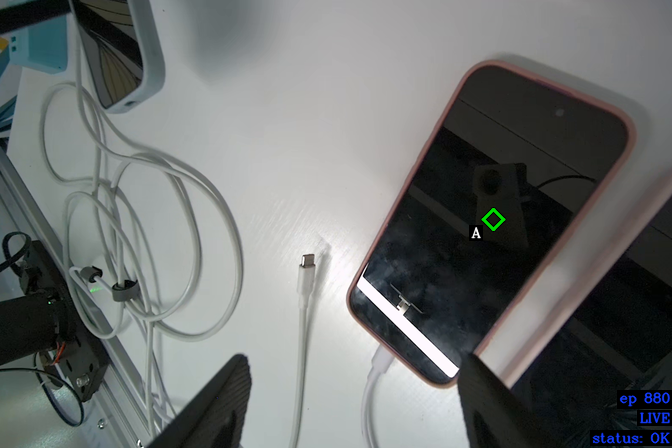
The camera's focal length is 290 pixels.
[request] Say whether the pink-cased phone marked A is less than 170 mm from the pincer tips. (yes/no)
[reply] yes
